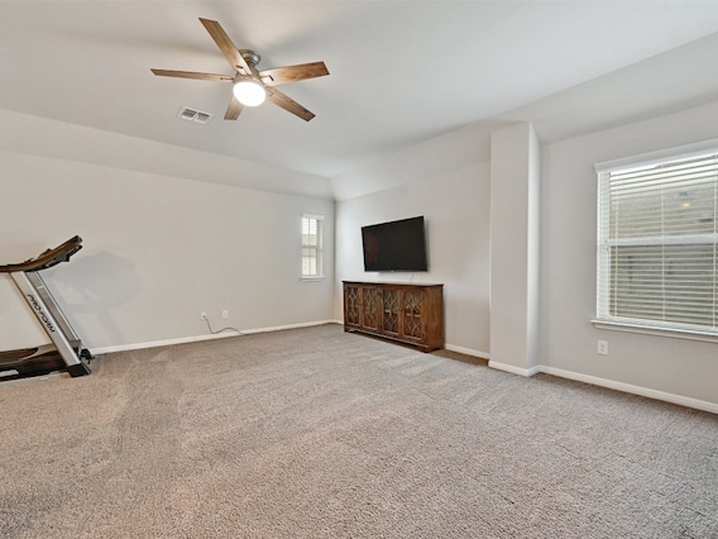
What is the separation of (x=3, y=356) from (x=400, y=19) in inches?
193

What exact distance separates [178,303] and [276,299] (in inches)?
60.2

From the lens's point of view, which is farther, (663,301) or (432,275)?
(432,275)

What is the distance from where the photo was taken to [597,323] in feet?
10.4

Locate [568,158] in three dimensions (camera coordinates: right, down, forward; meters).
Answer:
(2.12, -1.12, 3.38)

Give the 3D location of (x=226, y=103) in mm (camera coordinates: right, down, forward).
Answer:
(-1303, -1640, 3299)

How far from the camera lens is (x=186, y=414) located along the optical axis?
2535 mm

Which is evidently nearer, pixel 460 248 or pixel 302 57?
pixel 302 57

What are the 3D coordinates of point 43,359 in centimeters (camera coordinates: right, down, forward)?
(-316, 90, 335)

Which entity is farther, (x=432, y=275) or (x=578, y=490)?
(x=432, y=275)

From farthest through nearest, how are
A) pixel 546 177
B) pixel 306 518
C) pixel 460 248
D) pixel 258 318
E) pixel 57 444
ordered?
1. pixel 258 318
2. pixel 460 248
3. pixel 546 177
4. pixel 57 444
5. pixel 306 518

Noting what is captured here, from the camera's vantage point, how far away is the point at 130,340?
4.50 metres

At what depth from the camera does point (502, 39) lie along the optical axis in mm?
2316

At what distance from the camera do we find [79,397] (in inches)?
113

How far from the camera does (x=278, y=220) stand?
5.86 m

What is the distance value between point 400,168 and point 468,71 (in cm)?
223

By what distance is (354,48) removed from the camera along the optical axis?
244cm

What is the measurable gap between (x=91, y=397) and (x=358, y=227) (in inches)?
171

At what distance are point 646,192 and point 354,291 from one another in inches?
151

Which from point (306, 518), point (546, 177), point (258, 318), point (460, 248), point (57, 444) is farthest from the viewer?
point (258, 318)

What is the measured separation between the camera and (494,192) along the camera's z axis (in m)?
3.70

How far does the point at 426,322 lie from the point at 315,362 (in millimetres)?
1546

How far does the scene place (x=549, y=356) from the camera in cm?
351
